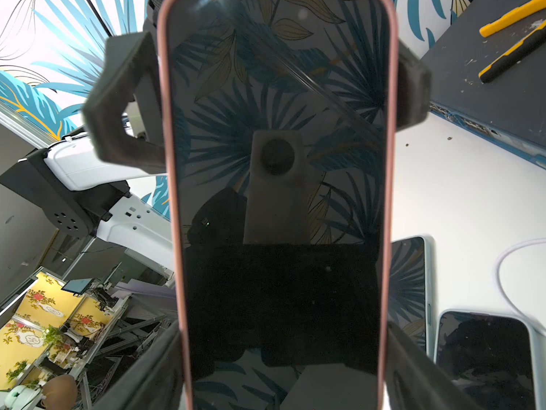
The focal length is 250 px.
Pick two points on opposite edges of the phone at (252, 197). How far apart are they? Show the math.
Physical size ~ 7.1 cm
Edge pixels: (170, 197), (390, 197)
Size in pixels = 390 - 170 = 220 px
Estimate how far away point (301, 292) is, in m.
0.085
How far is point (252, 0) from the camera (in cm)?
7.0
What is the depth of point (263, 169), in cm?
7.9
